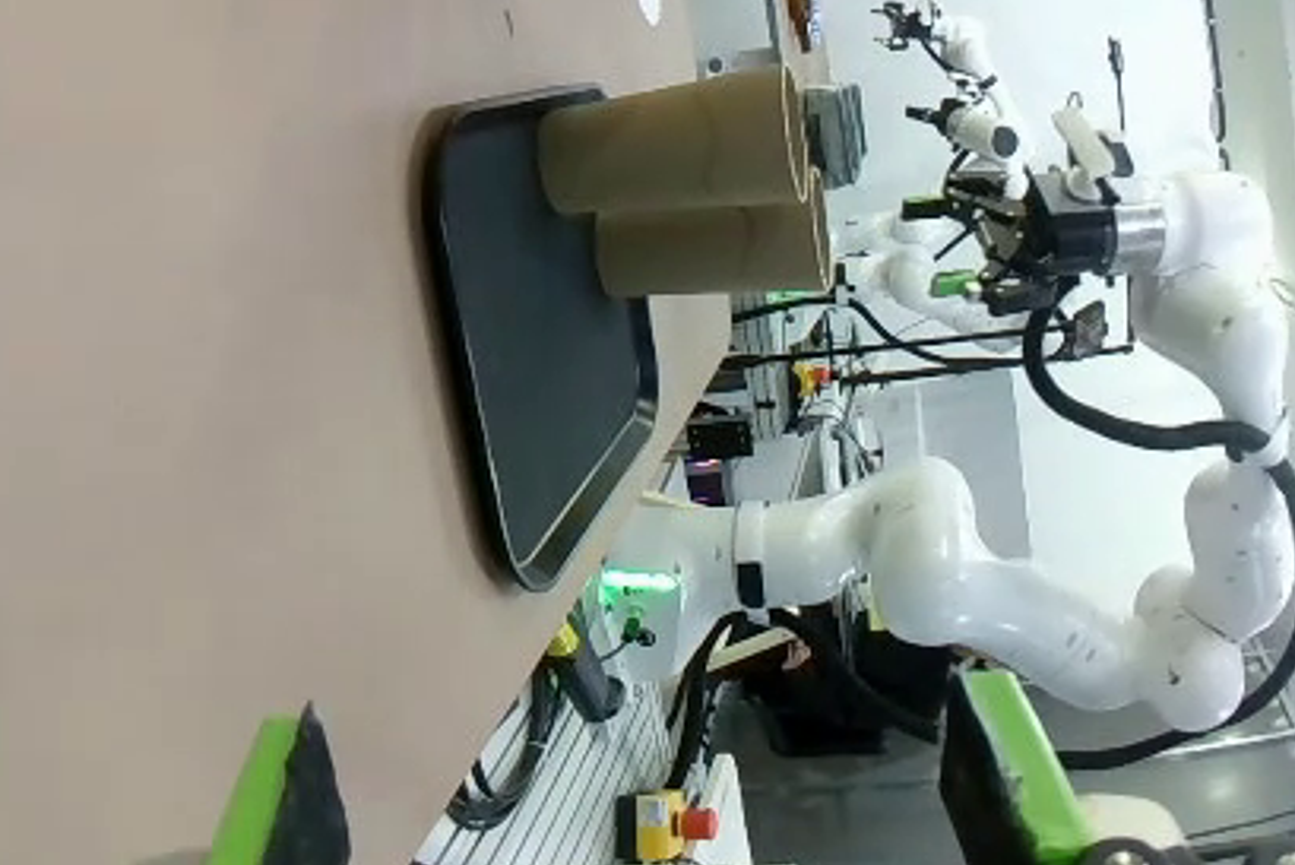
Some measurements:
Q1. If you measured the cups at column 669, row 137 with a tape, what would you get along its longest side? Roughly is fine.
A1. 16 centimeters.

Q2. How wide is the cups at column 669, row 137, for grasping purposes? Roughly is fine.
A2. 7 centimeters.

Q3. What's the camera's distance to the cups at column 669, row 137? Roughly is fine.
A3. 67 centimeters.

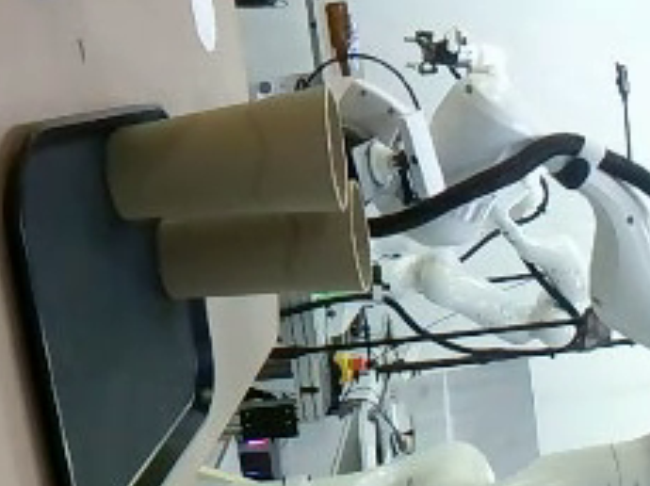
Q4. What's the camera's distance to the cups at column 235, row 151? Roughly is fine.
A4. 67 centimeters.

